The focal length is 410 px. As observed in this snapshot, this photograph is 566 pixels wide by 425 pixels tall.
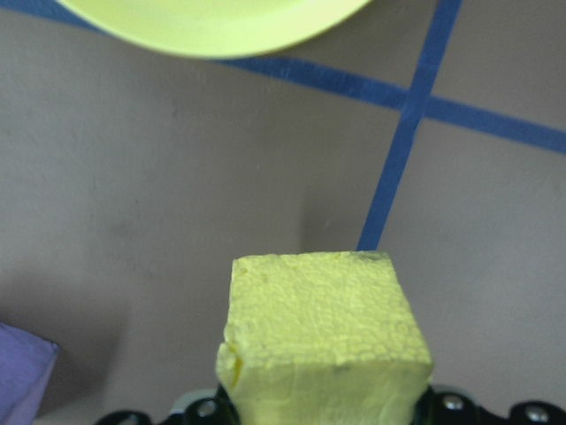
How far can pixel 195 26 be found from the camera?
17.7 centimetres

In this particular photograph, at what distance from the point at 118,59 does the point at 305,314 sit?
0.474ft

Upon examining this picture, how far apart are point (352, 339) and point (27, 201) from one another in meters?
0.179

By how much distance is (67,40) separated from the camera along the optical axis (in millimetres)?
183

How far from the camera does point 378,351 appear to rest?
0.116 m

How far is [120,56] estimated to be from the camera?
0.186 m

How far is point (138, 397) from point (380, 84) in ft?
0.738

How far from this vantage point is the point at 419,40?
0.620ft

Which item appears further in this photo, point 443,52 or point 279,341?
point 443,52

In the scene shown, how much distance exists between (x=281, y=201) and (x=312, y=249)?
0.032 meters

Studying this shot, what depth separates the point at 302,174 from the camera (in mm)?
207

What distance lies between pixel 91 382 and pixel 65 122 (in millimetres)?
152

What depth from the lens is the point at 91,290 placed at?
22.3cm

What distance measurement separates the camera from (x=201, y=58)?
0.616 feet

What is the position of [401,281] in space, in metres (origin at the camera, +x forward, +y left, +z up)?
(0.229, -0.065, -0.039)

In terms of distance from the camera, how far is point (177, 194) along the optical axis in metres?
0.208

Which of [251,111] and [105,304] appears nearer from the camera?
[251,111]

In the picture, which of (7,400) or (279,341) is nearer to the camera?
(279,341)

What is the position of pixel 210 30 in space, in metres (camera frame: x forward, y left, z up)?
(0.177, 0.033, 0.079)

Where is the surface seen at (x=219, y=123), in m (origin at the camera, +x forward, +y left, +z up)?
(0.198, 0.032, 0.043)

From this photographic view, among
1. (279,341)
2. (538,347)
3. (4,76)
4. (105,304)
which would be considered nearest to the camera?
(279,341)

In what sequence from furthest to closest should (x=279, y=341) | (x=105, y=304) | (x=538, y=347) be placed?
1. (x=538, y=347)
2. (x=105, y=304)
3. (x=279, y=341)

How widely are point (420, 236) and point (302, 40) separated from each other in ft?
0.388
